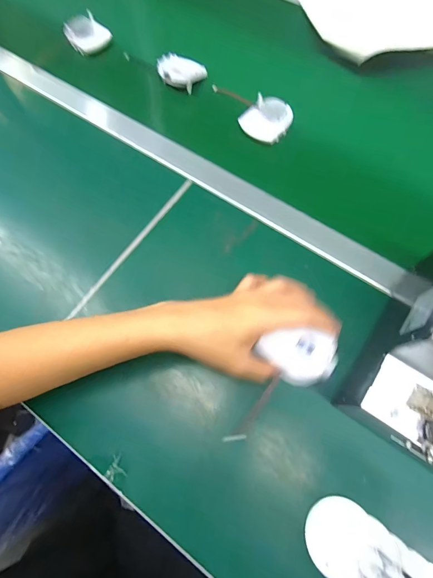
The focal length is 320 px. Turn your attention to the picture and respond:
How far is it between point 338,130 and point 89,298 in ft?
1.97

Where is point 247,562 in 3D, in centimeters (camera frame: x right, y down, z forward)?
(3.0, 26.3, 31.0)

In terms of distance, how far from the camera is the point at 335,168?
713 mm

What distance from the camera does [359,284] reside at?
1.278ft

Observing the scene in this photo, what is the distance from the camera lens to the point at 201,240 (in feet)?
1.37

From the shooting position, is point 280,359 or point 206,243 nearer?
point 280,359

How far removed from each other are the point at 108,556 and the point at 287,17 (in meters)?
0.88

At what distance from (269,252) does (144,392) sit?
0.23 meters

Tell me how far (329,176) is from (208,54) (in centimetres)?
51.7

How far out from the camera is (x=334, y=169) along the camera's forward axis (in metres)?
0.71

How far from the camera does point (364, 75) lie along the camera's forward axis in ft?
1.96

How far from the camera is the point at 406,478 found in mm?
369

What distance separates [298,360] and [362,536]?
0.17 m

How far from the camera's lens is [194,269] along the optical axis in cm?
42.1

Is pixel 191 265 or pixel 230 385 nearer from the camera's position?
pixel 230 385

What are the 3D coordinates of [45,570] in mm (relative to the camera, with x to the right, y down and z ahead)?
(-147, 242, 277)

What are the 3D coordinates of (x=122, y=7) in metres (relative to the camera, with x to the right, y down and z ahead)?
(-0.248, -0.743, 0.850)

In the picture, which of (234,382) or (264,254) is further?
(264,254)

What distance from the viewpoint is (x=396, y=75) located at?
1.934 feet

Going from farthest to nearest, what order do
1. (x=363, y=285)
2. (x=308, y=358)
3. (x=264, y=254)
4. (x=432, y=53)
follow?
(x=432, y=53), (x=264, y=254), (x=363, y=285), (x=308, y=358)

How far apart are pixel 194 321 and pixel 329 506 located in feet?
0.73

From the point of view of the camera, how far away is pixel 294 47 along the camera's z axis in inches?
24.61

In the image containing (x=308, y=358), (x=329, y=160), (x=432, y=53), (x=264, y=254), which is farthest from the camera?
(x=329, y=160)
